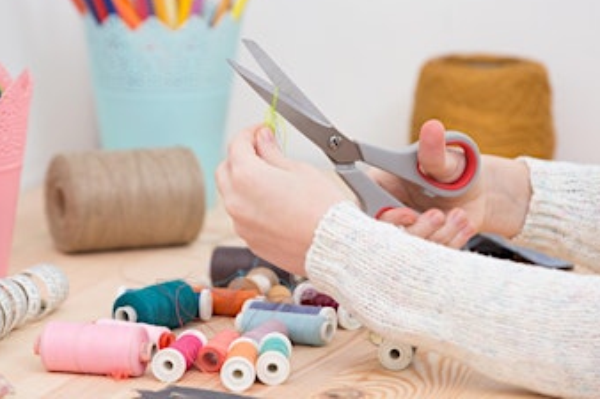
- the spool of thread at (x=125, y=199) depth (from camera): 136.1 centimeters
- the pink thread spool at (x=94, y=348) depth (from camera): 107.1 centimeters
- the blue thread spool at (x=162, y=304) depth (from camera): 115.3 centimeters
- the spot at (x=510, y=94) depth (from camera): 151.0 centimeters
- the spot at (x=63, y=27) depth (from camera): 165.0 centimeters
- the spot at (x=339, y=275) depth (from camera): 102.5 centimeters
